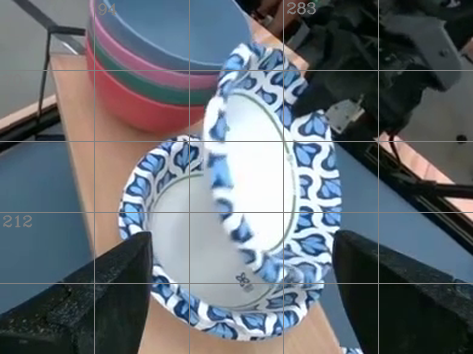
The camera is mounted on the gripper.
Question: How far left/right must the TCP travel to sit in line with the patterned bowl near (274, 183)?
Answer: 4.8cm to the right

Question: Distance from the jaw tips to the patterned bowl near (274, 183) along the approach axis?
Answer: about 23.1cm

